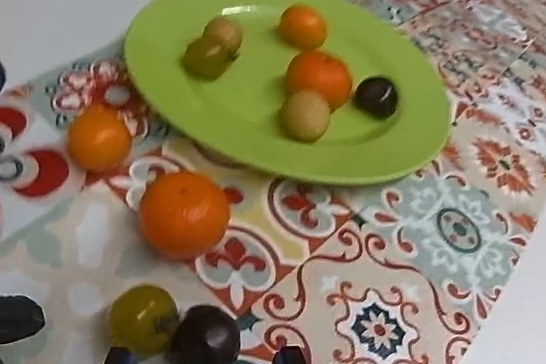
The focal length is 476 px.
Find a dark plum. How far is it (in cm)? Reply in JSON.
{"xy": [207, 336], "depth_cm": 17.8}
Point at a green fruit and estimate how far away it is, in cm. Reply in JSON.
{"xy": [143, 321], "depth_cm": 17.7}
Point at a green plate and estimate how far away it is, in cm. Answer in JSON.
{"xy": [389, 156], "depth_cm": 25.0}
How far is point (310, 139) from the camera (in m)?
0.255
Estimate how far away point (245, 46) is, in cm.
31.5
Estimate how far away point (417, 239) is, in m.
0.242
